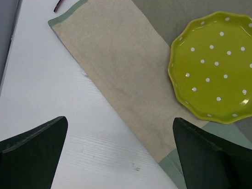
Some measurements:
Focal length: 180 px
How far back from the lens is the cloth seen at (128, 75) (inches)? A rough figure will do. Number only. 13
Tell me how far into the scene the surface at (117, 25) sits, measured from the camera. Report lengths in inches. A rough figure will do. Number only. 13
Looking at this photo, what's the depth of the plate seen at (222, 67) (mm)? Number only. 326
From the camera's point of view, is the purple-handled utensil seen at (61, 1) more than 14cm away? Yes.
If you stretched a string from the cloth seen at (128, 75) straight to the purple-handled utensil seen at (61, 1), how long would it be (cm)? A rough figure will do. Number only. 19
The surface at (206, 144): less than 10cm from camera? Yes.
